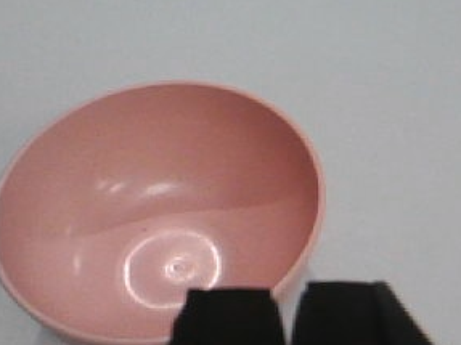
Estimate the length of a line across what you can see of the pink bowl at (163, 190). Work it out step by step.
Actual size ≈ 13.0 cm
Edge pixels: (0, 277), (308, 144)
Apparent size = √((308 − 0)² + (277 − 144)²) = 335 px
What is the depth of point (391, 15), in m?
0.489
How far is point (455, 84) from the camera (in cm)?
44.5
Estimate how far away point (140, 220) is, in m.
0.365
